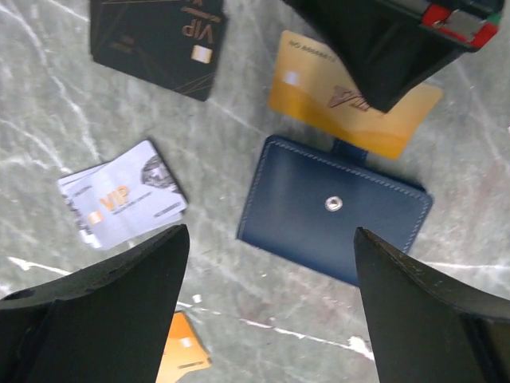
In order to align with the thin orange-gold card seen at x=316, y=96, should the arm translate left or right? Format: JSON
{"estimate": "right"}

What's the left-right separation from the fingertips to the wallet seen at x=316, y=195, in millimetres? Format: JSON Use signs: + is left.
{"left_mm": -25}

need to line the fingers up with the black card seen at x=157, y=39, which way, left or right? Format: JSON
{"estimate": "left"}

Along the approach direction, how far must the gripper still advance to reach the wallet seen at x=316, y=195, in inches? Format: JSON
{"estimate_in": 2.0}

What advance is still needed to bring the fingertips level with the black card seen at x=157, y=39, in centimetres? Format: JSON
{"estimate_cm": 13.1}

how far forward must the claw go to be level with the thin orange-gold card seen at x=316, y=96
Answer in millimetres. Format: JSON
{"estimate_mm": 88}

